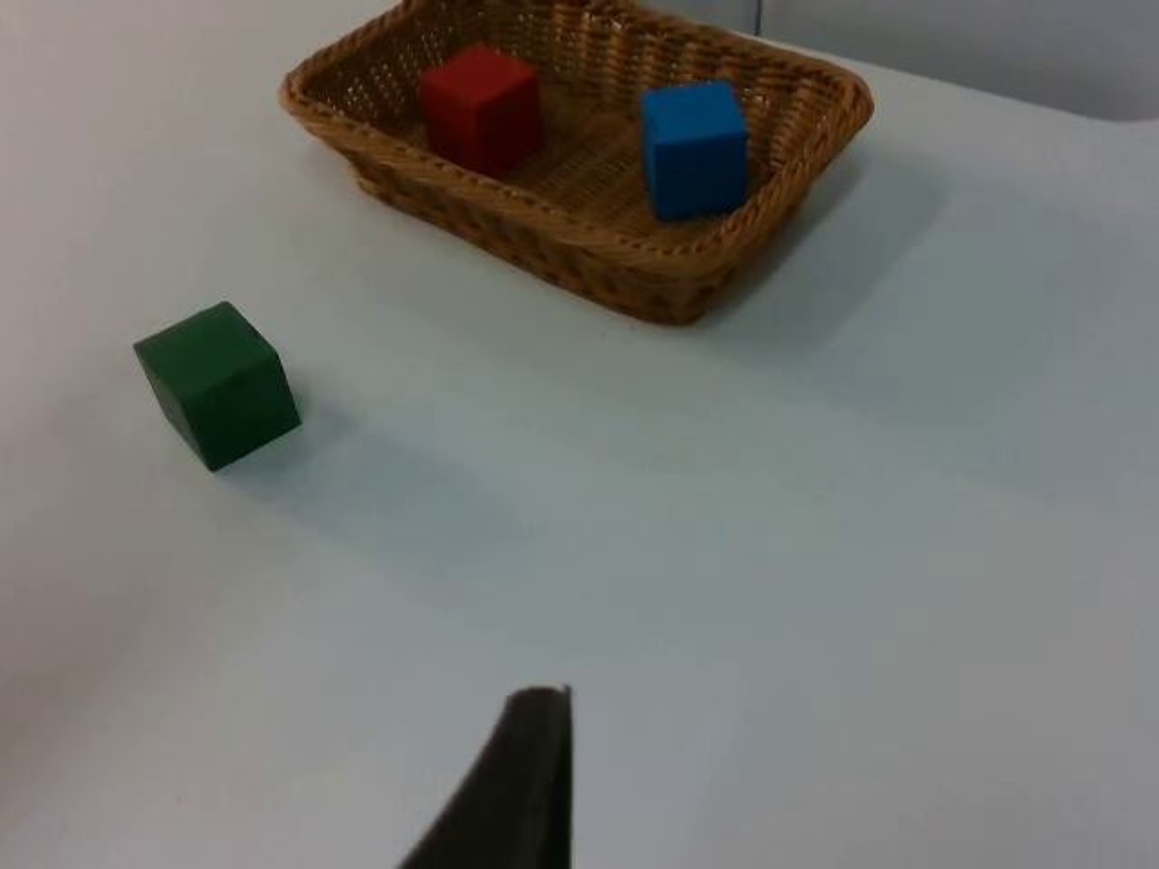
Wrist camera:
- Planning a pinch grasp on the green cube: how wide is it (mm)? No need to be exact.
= 61
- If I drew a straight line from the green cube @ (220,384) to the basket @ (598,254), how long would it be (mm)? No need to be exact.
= 185
